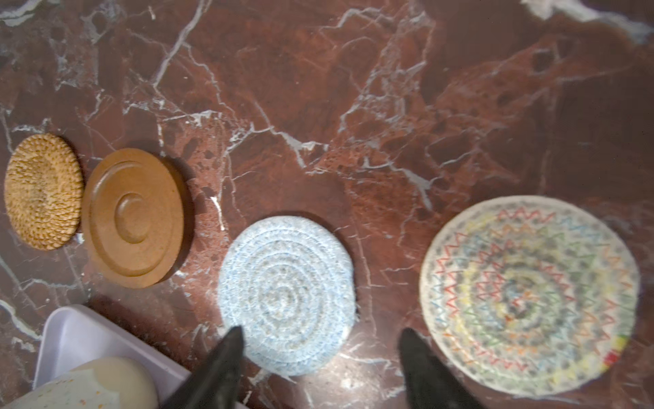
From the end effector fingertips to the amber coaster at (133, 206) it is 19 centimeters.
